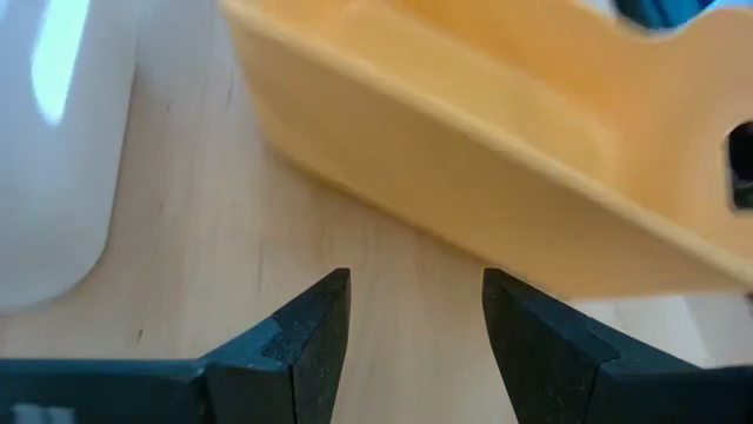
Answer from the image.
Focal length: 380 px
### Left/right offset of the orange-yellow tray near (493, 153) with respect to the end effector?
1.7 cm to the right

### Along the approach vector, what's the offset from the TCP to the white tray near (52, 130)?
about 4.7 cm

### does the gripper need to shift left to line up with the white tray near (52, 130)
yes

